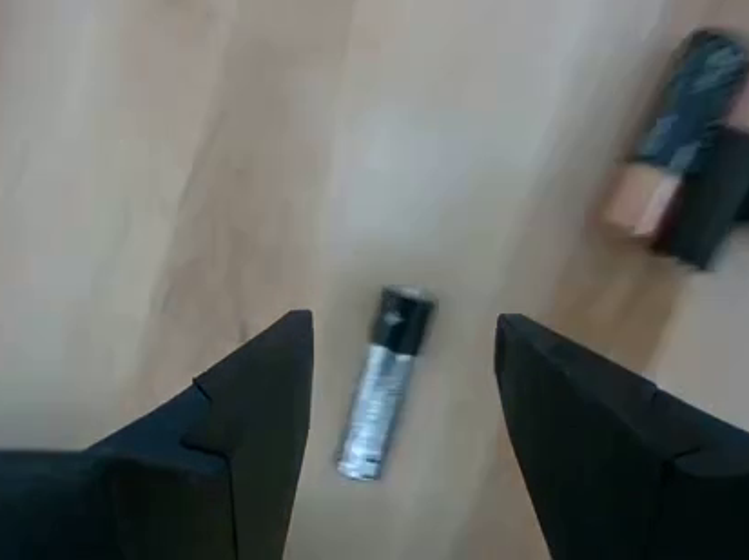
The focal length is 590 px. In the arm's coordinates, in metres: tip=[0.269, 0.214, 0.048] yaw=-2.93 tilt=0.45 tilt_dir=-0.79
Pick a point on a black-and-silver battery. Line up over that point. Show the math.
Black-and-silver battery: at (407, 303)
Going straight down, the gripper lands at: (442, 317)
Offset right in the picture ≈ -0.009 m
Offset up in the picture ≈ 0.003 m
Picture right, in the arm's axes = (cos(yaw), sin(yaw)) = (cos(-2.93), sin(-2.93)) = (-0.978, -0.210)
Picture up, in the arm's axes = (-sin(yaw), cos(yaw)) = (0.210, -0.978)
Move = offset right * picture right + offset up * picture up = -0.009 * (-0.978, -0.210) + 0.003 * (0.210, -0.978) = (0.009, -0.001) m
Goal = tip + move = (0.269, 0.214) + (0.009, -0.001) = (0.278, 0.213) m
Distance to move = sqrt(0.009^2 + (-0.001)^2) = 0.009 m
Lined up already (within 0.02 m)? 0.009 < 0.02, so yes
